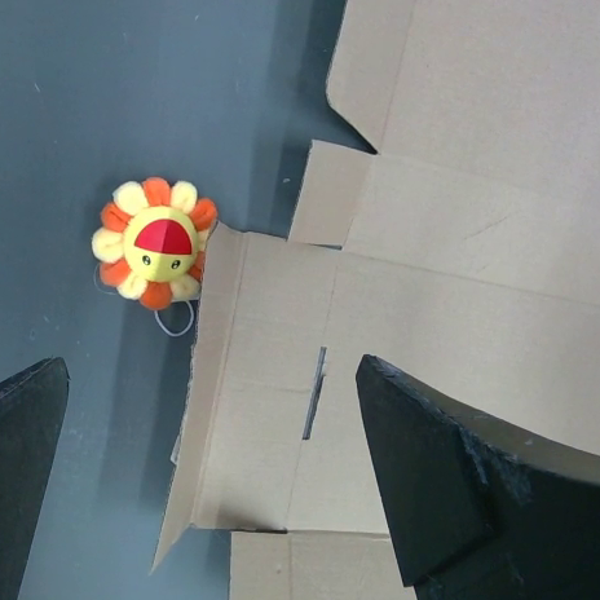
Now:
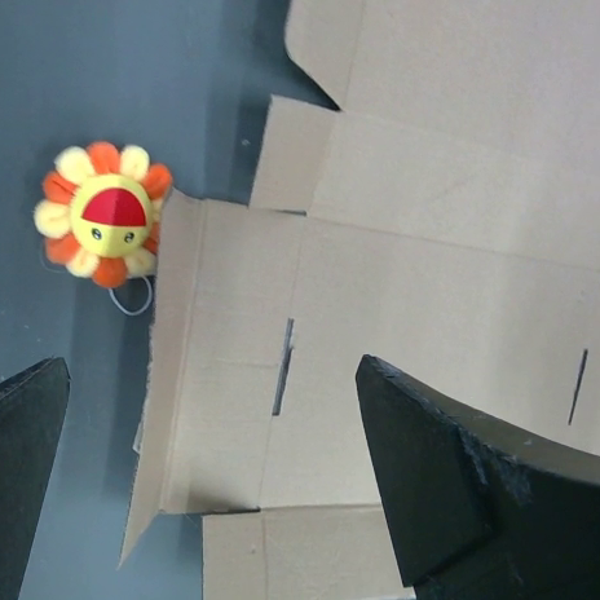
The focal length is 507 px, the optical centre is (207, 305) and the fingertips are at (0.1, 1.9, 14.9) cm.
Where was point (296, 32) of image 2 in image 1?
[336, 83]
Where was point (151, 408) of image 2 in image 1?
[188, 423]
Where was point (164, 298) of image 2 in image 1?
[205, 321]
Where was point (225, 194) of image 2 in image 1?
[266, 228]
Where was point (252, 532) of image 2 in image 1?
[279, 552]
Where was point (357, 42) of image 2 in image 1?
[394, 91]
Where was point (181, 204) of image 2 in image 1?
[224, 236]
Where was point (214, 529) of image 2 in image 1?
[241, 545]
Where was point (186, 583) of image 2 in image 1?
[214, 597]
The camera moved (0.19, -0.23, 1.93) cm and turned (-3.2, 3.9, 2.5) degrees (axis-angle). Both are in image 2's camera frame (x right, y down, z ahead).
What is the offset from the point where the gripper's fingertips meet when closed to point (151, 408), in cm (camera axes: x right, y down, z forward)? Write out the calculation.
Same point in image 1: (188, 423)
Lens distortion: small, but the point shifts too little to triangulate reliably
Depth: about 22.7 cm
Right of the camera = (x - centre x) * depth / focal length = (151 - 207) * 22.7 / 507 = -2.5 cm
Down from the camera = (y - centre y) * depth / focal length = (408 - 305) * 22.7 / 507 = 4.6 cm
Offset = (right, down, depth) - fingertips = (-2.5, 4.6, 22.7) - (0.1, 1.9, 14.9) = (-2.6, 2.7, 7.8) cm
Would the fingertips close on that exact spot? no
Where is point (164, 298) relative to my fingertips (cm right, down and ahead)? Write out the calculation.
Same point in image 1: (205, 321)
Lens distortion: small
With the camera's turn undone = (205, 321) rotated by (3.2, -3.9, -2.5) degrees = (171, 294)
Disparity in x = 171 - 164 = 7 px, too small to triangulate
Depth: about 23.1 cm
Right of the camera = (x - centre x) * depth / focal length = (164 - 207) * 23.1 / 507 = -2.0 cm
Down from the camera = (y - centre y) * depth / focal length = (298 - 305) * 23.1 / 507 = -0.3 cm
Offset = (right, down, depth) - fingertips = (-2.0, -0.3, 23.1) - (0.1, 1.9, 14.9) = (-2.1, -2.2, 8.2) cm
Would the fingertips close on that exact spot? no
